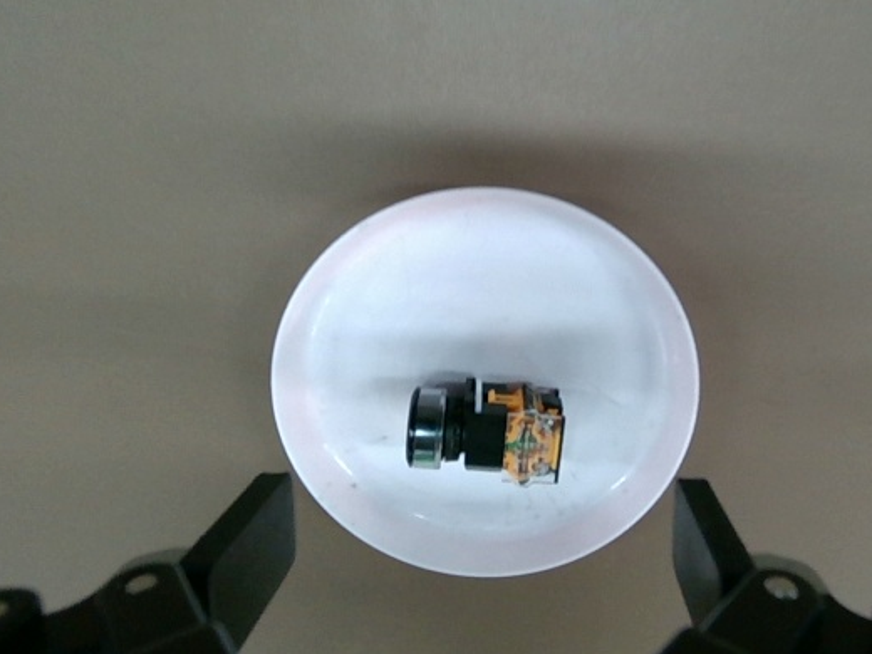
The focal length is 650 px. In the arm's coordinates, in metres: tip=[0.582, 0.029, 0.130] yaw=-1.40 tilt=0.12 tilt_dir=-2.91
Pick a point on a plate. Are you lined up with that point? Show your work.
Plate: pixel (488, 284)
Where the gripper would land: (503, 323)
Offset right in the image: about -0.006 m
Offset up in the image: about 0.018 m
Image right, in the arm's axes = (cos(yaw), sin(yaw)) = (cos(-1.40), sin(-1.40)) = (0.170, -0.985)
Image up, in the arm's axes = (-sin(yaw), cos(yaw)) = (0.985, 0.170)
Move = offset right * image right + offset up * image up = -0.006 * (0.170, -0.985) + 0.018 * (0.985, 0.170) = (0.017, 0.009) m
New position = tip + move = (0.582, 0.029) + (0.017, 0.009) = (0.599, 0.038) m
Distance to move = sqrt(0.017^2 + 0.009^2) = 0.019 m
Lined up (within 0.02 m)? 0.019 < 0.02, so yes
